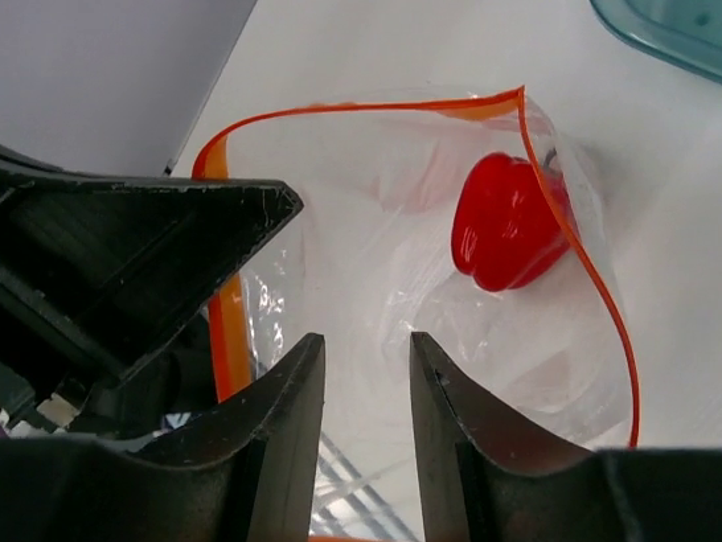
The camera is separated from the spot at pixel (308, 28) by 53cm.
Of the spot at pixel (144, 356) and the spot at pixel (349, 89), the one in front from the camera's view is the spot at pixel (144, 356).
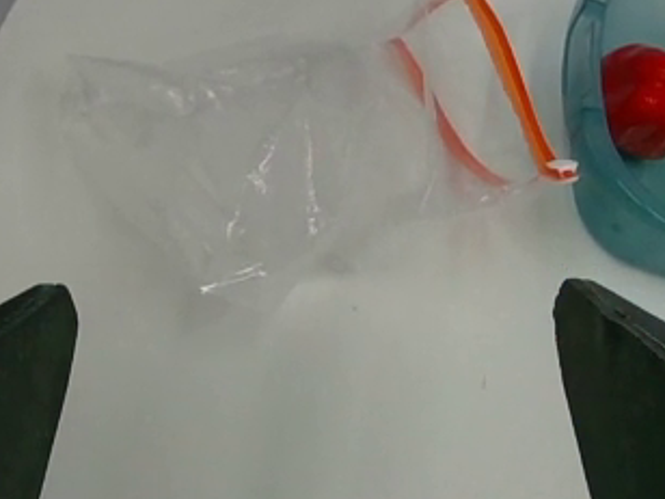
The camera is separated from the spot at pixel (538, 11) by 67cm.
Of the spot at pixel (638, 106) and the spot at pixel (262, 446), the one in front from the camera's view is the spot at pixel (262, 446).
